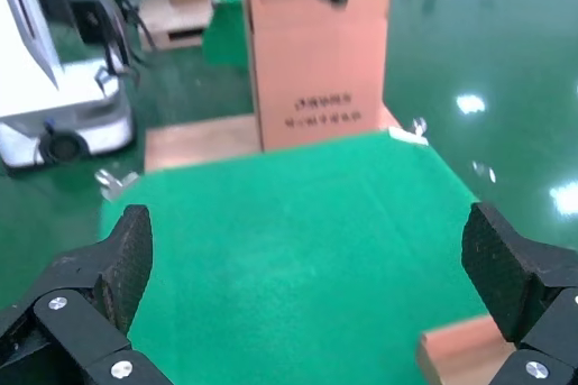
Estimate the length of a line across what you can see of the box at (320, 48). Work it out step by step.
Physical span ≈ 42.3 cm
Edges: (249, 58), (386, 39)
Apparent span = √((386 - 249)² + (58 - 39)²) = 138 px
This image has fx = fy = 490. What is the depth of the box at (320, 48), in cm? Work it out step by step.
Depth = focal length · physical span / apparent span = 490 · 42.3 / 138 = 150.2 cm
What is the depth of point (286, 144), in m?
1.695
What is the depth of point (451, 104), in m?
2.231
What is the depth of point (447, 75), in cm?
243.8
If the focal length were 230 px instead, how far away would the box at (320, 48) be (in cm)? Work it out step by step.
Depth = focal length · physical span / apparent span = 230 · 42.3 / 138 = 70.5 cm
